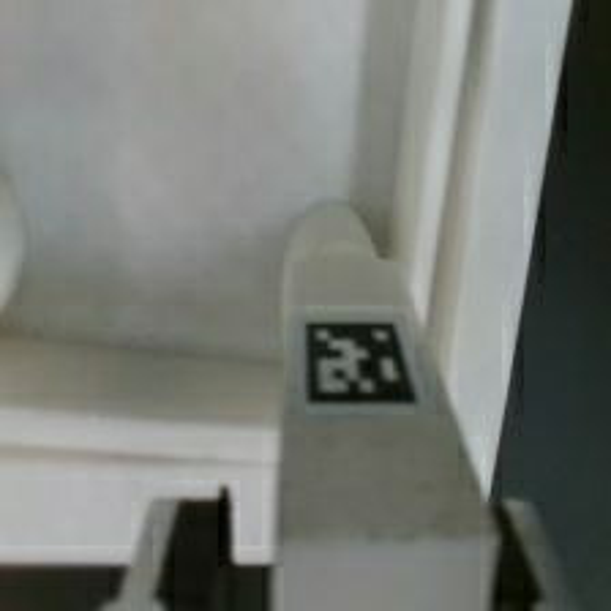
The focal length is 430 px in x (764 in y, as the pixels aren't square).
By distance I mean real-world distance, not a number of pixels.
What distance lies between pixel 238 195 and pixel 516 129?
0.084 metres

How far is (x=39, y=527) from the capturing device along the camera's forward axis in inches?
5.12

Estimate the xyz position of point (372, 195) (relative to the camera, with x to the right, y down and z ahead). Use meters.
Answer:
(0.021, -0.020, 0.147)

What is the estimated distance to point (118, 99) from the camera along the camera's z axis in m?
0.132

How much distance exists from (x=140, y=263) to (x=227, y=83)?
4.4cm

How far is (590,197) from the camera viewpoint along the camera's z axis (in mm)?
158

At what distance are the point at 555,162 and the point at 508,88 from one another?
5.1 centimetres

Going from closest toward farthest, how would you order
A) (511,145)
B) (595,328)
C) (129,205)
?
(511,145)
(129,205)
(595,328)

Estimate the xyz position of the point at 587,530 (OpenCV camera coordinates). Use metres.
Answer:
(0.122, 0.057, 0.190)

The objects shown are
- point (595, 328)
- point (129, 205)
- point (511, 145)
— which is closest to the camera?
point (511, 145)

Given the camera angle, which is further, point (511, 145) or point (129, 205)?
point (129, 205)

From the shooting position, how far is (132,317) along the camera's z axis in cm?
14.6

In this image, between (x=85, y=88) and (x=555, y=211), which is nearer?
(x=85, y=88)

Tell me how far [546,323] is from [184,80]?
0.141m

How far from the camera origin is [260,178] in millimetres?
142

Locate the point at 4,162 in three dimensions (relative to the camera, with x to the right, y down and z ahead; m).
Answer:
(-0.094, -0.024, 0.132)

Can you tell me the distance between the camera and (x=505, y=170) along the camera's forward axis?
0.393 feet

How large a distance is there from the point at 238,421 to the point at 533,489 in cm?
12.8

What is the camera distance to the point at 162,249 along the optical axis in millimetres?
143

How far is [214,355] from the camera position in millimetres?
153

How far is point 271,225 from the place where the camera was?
0.145m
